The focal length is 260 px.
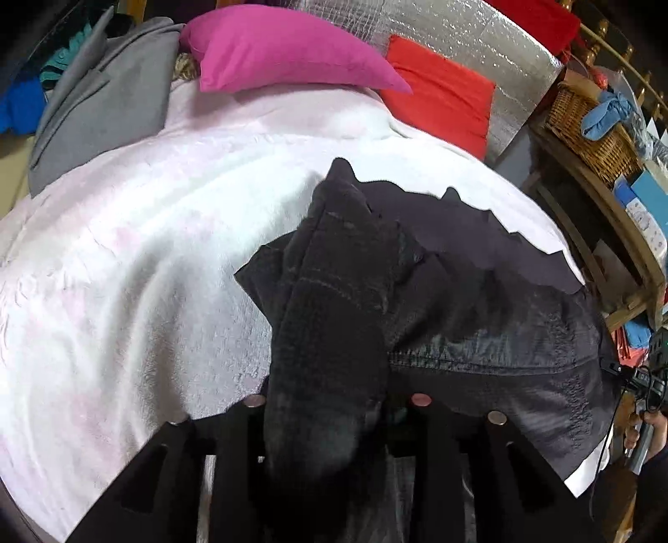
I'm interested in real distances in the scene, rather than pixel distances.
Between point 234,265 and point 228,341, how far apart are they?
0.205ft

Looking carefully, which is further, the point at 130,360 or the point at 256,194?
the point at 256,194

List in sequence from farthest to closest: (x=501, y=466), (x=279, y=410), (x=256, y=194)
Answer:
1. (x=256, y=194)
2. (x=279, y=410)
3. (x=501, y=466)

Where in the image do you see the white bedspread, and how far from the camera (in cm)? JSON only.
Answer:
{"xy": [125, 272], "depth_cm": 15.4}

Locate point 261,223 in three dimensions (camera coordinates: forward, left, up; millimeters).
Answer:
(218, 65, 57)

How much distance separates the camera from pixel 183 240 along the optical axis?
185 mm

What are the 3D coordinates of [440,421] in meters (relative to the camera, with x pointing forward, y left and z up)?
(0.070, -0.034, -0.043)

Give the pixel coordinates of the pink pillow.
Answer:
(284, 54)

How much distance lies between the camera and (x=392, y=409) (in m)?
0.09

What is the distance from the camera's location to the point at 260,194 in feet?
0.79

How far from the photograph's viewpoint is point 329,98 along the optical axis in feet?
1.21

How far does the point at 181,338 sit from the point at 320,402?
0.12 meters

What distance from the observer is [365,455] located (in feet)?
0.24

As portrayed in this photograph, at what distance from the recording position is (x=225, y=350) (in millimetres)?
150

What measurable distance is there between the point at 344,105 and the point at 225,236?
35.7cm

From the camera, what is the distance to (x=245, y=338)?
15.6cm

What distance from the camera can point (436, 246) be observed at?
24.0cm

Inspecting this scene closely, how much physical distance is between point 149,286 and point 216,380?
8.8 cm

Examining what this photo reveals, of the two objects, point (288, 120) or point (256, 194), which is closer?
point (256, 194)
